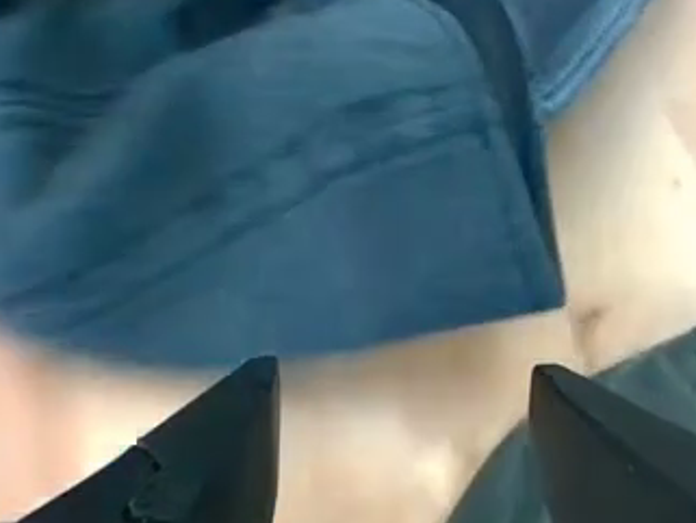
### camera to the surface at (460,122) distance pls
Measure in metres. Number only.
0.15

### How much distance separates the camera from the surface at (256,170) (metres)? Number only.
0.15

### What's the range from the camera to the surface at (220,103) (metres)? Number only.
0.16

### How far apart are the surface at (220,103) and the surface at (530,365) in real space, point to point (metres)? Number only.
0.09

